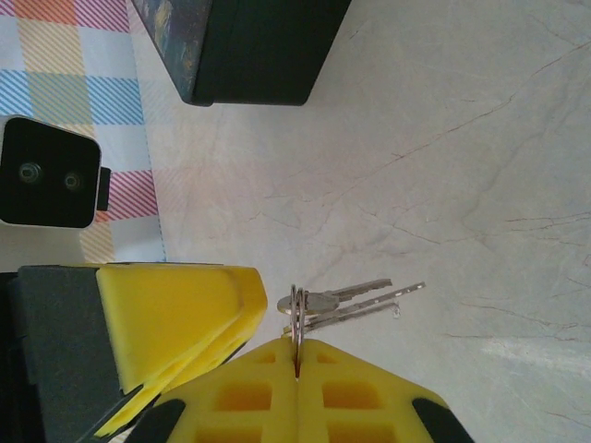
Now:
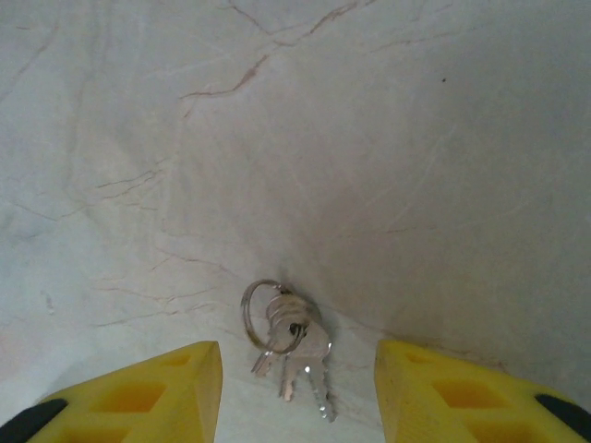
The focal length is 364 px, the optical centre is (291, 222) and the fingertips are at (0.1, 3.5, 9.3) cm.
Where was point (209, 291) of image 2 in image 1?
out of view
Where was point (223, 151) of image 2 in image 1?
out of view
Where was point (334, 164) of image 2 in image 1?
out of view
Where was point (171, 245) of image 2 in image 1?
[589, 278]
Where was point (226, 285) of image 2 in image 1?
out of view
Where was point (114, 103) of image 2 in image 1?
[559, 157]
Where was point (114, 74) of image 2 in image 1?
[571, 134]
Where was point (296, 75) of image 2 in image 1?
out of view
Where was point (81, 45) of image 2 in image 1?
[537, 111]
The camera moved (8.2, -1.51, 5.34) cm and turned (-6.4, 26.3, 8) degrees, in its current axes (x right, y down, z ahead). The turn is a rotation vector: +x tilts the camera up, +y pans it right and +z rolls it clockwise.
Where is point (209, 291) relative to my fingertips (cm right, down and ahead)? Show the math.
In image 1: out of view, so can't triangulate
Depth by eye ≈ 11.9 cm
Right of the camera = (x − centre x) × depth / focal length = (209 − 291) × 11.9 / 364 = -2.7 cm
Down from the camera = (y − centre y) × depth / focal length = (291 − 222) × 11.9 / 364 = 2.3 cm
Offset = (right, down, depth) − fingertips = (-2.7, 2.3, 11.9) − (0.1, 3.5, 9.3) = (-2.8, -1.2, 2.6) cm
Would the fingertips close on that exact spot? no
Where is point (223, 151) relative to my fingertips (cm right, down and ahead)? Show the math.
In image 1: out of view, so can't triangulate
Depth by eye ≈ 9.8 cm
Right of the camera = (x − centre x) × depth / focal length = (223 − 291) × 9.8 / 364 = -1.8 cm
Down from the camera = (y − centre y) × depth / focal length = (151 − 222) × 9.8 / 364 = -1.9 cm
Offset = (right, down, depth) − fingertips = (-1.8, -1.9, 9.8) − (0.1, 3.5, 9.3) = (-1.9, -5.4, 0.5) cm
Would the fingertips close on that exact spot? no
